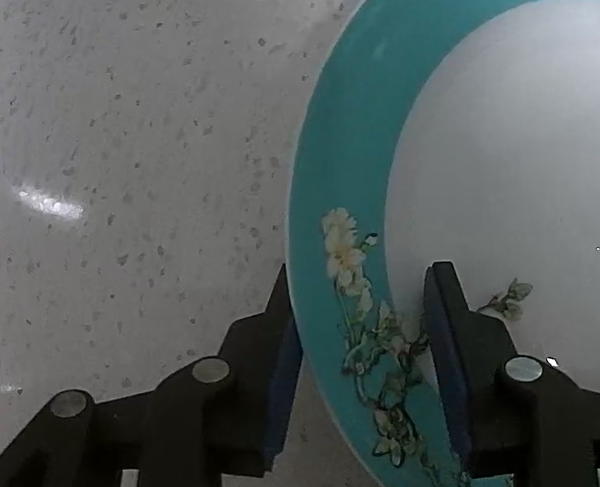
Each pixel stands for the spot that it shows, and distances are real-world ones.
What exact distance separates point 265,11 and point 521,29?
8.0 cm

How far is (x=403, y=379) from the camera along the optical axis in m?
0.110

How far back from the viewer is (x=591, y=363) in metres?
0.119

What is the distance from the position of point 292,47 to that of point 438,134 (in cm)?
4.8

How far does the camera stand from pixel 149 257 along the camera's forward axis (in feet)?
0.384

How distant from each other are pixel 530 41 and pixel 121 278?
0.138 meters

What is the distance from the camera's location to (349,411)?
0.101 m

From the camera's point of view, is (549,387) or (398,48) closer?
(549,387)

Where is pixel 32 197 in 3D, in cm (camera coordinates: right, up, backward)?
(-7.6, 0.9, -11.9)

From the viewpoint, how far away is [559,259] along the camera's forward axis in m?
0.121

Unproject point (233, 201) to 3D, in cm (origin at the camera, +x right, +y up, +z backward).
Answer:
(-1.7, 1.0, -11.8)

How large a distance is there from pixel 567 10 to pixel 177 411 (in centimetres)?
15.6

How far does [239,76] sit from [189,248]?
48 millimetres

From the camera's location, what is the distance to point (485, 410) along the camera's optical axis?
7.3cm

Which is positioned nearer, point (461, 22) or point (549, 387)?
point (549, 387)

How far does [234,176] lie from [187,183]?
1.2 centimetres

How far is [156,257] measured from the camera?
117 mm

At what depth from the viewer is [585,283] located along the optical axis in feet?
0.390

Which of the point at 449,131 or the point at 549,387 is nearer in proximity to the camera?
the point at 549,387

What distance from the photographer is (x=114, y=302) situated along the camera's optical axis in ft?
0.379

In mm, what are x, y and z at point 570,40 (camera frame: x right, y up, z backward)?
(87, 64, -126)
